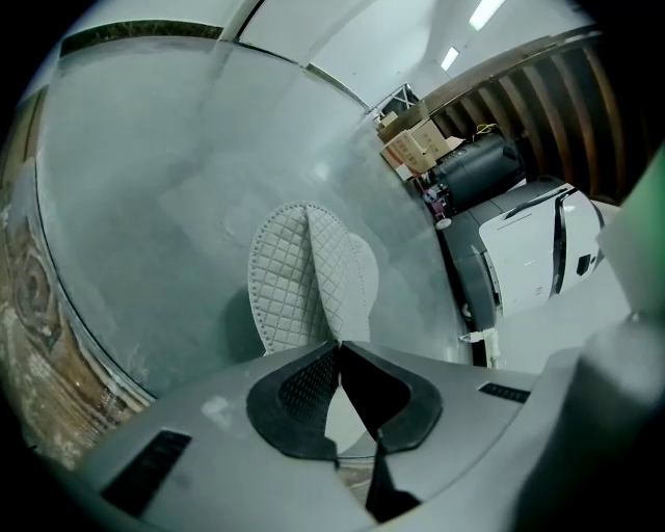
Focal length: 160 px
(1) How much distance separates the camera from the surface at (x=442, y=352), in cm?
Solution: 39.5 cm
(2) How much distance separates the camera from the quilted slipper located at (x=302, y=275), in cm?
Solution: 12.4 cm
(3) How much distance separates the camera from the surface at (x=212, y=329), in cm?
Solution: 10.4 cm
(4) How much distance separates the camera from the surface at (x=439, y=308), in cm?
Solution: 48.5 cm
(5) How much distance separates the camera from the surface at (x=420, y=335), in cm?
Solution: 33.0 cm
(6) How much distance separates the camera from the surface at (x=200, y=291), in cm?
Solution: 10.7 cm
